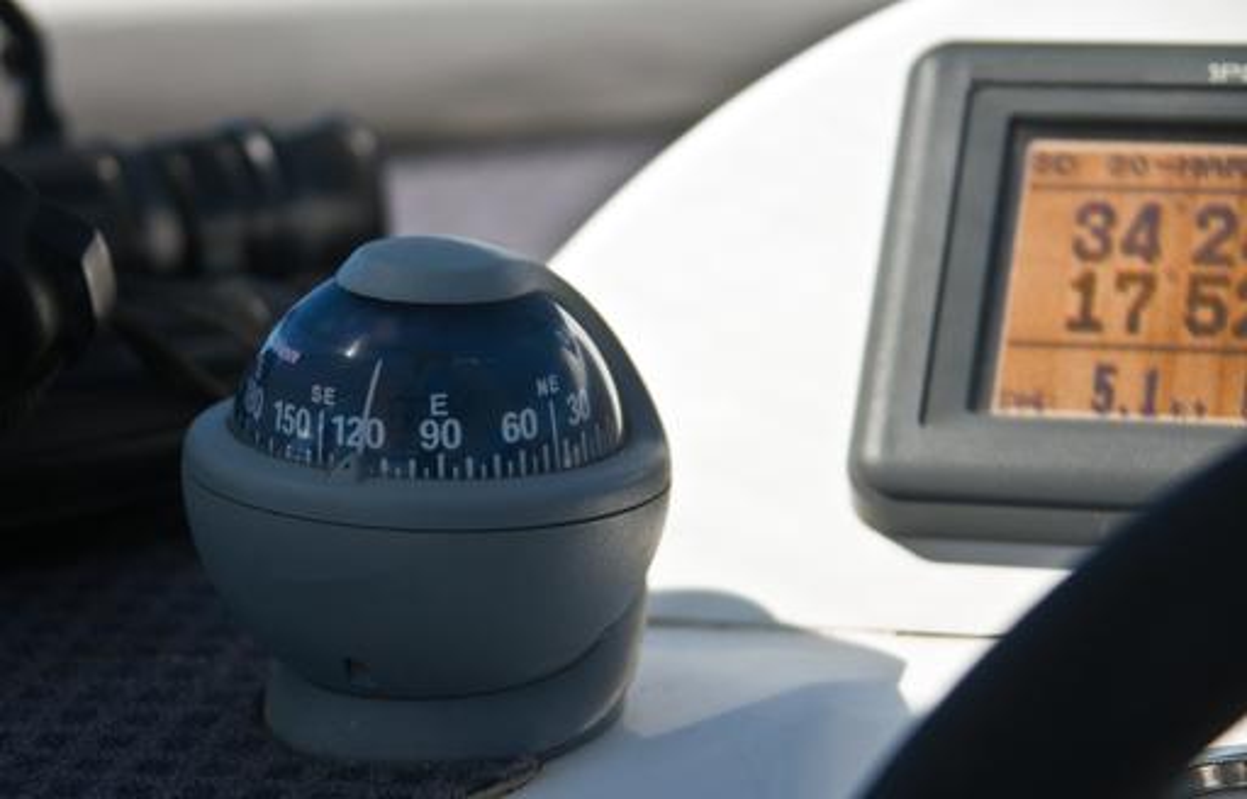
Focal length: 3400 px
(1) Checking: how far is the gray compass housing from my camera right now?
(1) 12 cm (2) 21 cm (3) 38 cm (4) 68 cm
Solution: 4
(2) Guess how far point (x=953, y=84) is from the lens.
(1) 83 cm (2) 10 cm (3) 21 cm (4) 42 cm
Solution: 1
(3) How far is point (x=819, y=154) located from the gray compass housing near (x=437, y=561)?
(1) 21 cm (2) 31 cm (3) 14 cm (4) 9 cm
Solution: 1
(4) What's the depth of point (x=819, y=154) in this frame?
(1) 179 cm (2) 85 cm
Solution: 2
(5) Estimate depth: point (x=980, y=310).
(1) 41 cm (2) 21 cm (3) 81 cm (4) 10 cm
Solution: 3
